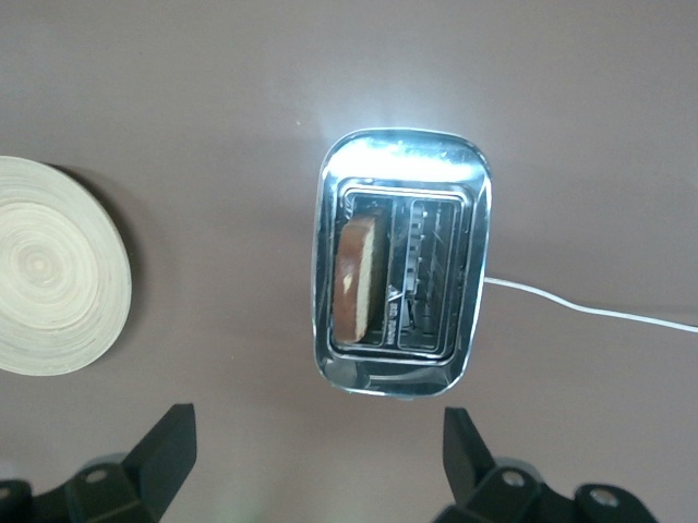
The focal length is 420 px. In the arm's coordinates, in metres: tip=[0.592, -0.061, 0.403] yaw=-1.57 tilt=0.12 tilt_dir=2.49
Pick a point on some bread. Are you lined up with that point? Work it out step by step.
Bread: pixel (360, 264)
Where the gripper would land: (351, 294)
Error right in the image: about 0.007 m
Error up in the image: about 0.022 m
Image right, in the arm's axes = (cos(yaw), sin(yaw)) = (cos(-1.57), sin(-1.57)) = (0.001, -1.000)
Image up, in the arm's axes = (-sin(yaw), cos(yaw)) = (1.000, 0.001)
Move = error right * image right + error up * image up = 0.007 * (0.001, -1.000) + 0.022 * (1.000, 0.001) = (0.022, -0.007) m
New position = tip + move = (0.592, -0.061) + (0.022, -0.007) = (0.614, -0.068) m
Length of the move = sqrt(0.022^2 + (-0.007)^2) = 0.023 m
Lined up (within 0.02 m)? 0.023 >= 0.02, so no
